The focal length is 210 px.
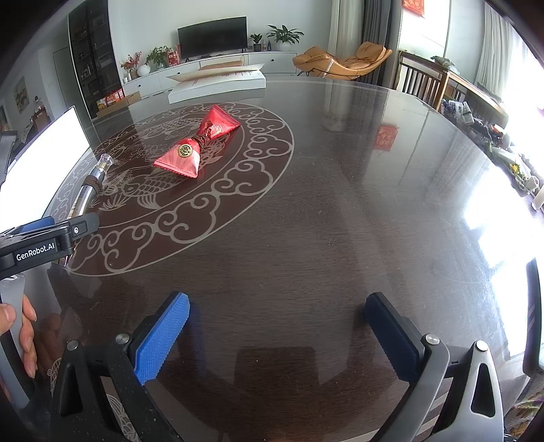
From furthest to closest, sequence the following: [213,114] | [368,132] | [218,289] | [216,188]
[368,132], [213,114], [216,188], [218,289]

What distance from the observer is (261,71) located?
206.3 cm

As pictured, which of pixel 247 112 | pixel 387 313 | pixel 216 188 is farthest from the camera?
pixel 247 112

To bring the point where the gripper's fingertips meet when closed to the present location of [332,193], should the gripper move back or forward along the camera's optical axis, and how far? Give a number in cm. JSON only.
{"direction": "forward", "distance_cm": 3.6}

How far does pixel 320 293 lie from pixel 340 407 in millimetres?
69

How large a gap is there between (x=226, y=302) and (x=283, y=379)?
0.177 feet

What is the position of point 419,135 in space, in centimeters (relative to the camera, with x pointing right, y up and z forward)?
(23.8, 16.3, 25.7)

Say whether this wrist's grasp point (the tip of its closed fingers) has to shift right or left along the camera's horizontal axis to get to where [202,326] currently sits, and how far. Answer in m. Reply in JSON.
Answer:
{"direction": "left", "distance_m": 0.042}

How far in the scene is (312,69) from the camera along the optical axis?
1.443 m

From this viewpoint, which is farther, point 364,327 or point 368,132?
point 368,132

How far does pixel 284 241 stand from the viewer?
138 millimetres

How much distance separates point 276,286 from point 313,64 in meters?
2.000

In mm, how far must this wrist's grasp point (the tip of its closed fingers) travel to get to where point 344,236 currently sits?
60

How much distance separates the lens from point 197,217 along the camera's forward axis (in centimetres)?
15.1

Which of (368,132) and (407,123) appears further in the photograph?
(407,123)

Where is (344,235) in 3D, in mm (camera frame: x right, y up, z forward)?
(48, -2, 141)

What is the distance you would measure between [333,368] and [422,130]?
392 millimetres

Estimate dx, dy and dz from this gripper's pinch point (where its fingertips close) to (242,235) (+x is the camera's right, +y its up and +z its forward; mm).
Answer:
(-23, 35, 13)

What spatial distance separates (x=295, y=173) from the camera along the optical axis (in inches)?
7.11

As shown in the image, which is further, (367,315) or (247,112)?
(247,112)

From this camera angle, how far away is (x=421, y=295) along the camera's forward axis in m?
0.112

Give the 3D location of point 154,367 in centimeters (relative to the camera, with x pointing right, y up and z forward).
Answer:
(-4.9, -5.4, 6.1)

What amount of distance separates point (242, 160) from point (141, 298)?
0.494 ft

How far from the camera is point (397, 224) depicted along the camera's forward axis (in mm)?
147

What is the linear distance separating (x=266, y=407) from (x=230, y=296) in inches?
2.65

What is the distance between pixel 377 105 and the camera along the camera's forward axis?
1.054 ft

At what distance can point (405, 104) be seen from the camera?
0.363 metres
